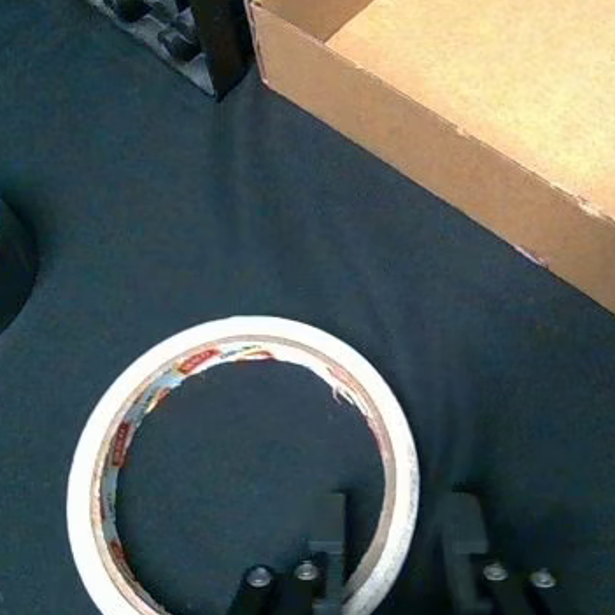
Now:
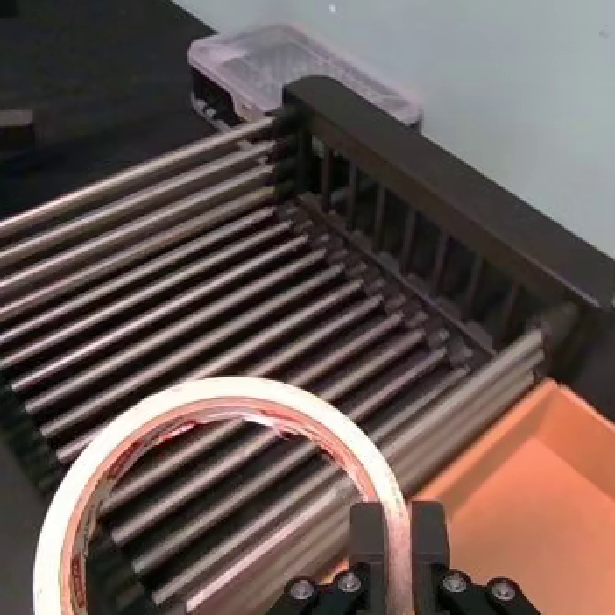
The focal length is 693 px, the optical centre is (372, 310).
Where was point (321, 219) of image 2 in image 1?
out of view
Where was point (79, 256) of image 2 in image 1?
out of view
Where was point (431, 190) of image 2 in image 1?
out of view
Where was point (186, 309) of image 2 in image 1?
out of view
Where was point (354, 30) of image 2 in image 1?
out of view
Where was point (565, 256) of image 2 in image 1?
out of view
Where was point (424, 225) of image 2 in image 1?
out of view
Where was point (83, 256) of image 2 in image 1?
out of view
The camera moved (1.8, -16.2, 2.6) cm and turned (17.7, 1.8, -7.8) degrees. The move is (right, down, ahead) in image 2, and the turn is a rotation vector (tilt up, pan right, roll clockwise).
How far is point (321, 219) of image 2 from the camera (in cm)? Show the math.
Same point in image 1: out of view, so can't triangulate
Estimated depth ~ 41.8 cm
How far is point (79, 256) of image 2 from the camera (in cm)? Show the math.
Same point in image 1: out of view, so can't triangulate
Estimated depth ~ 34.6 cm
